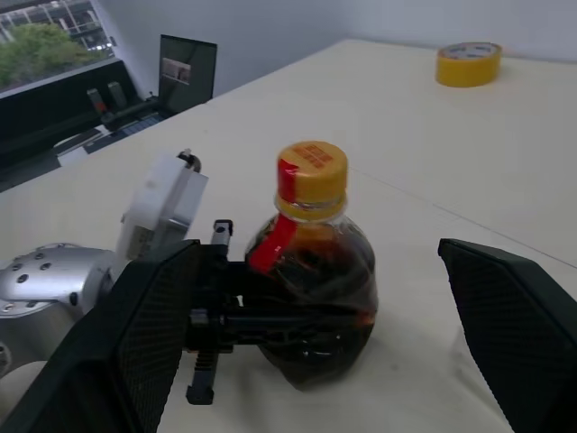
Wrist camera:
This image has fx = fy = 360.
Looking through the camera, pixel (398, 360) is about 23 cm away.
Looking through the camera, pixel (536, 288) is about 7 cm away.
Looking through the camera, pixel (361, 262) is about 18 cm away.
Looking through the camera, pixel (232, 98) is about 67 cm away.
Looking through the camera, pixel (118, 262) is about 20 cm away.
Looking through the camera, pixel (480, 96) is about 49 cm away.
